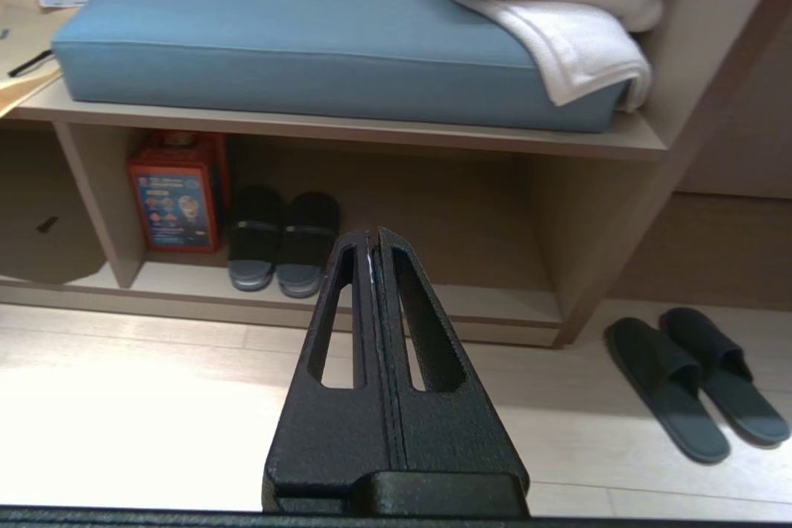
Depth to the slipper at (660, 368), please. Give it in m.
0.819 m
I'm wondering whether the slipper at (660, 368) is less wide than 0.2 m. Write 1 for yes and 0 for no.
1
